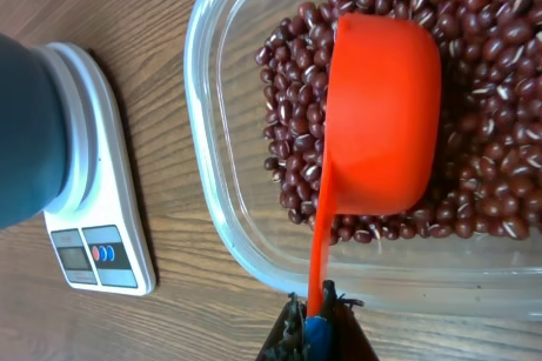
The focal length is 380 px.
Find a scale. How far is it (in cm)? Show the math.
Pixel: (92, 218)
Edge pixels: (54, 42), (109, 291)
Apparent size = √((109 - 54)² + (291 - 42)²) = 255 px
Real size ≈ 21.3 cm
Distance = focal length × real size / apparent size = 380 × 21.3 / 255 = 31.7 cm
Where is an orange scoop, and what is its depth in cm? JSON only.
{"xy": [385, 73], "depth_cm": 10.2}
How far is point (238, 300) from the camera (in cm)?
26.0
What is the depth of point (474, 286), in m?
0.163
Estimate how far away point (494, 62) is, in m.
0.115
